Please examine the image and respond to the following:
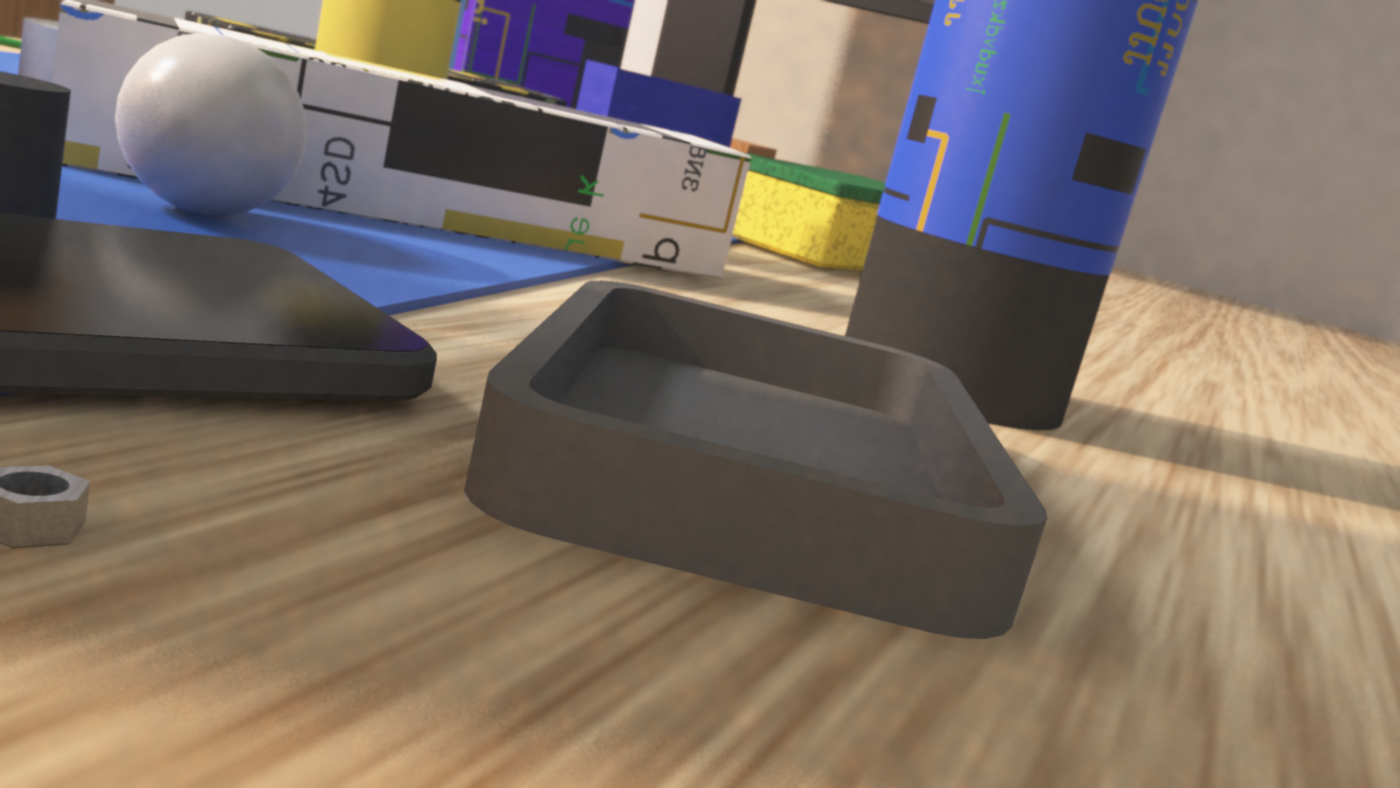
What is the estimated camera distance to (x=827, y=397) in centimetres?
26.9

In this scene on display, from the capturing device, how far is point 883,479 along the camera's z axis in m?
0.217

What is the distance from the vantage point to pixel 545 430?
0.159 metres

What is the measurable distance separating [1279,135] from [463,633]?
999mm

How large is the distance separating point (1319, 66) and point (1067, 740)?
97.2cm

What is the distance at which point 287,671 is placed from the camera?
0.378 feet

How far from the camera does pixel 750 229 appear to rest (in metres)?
0.529

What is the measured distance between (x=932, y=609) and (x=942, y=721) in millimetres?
25

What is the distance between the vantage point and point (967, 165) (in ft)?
0.948

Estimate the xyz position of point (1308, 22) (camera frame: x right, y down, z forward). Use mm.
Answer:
(469, -286, 959)

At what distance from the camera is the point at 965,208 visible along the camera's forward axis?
0.290 meters

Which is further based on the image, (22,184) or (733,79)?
(733,79)

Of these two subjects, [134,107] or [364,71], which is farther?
[364,71]

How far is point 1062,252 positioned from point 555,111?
15.8cm

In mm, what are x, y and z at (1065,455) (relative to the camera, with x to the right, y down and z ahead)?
(84, 14, 285)

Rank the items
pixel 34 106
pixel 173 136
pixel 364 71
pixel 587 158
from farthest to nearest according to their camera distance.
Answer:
1. pixel 587 158
2. pixel 364 71
3. pixel 173 136
4. pixel 34 106

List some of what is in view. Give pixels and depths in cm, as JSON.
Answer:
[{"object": "box", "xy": [440, 151], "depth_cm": 35.8}, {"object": "nut", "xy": [41, 513], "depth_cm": 12.6}]

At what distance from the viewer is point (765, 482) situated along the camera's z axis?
0.521 feet
